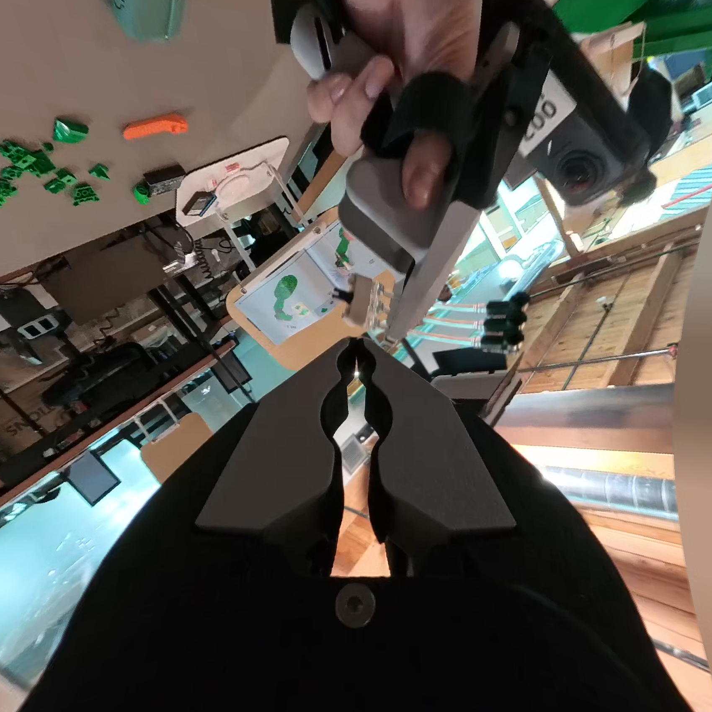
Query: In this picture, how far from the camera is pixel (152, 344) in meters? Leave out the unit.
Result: 3.91
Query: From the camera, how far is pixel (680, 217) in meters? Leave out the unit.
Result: 4.79
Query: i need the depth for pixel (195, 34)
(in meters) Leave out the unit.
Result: 0.34
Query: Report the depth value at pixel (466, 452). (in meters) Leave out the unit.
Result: 0.08
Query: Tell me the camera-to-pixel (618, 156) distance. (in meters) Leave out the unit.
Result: 0.18
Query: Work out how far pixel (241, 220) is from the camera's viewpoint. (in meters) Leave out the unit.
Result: 2.63
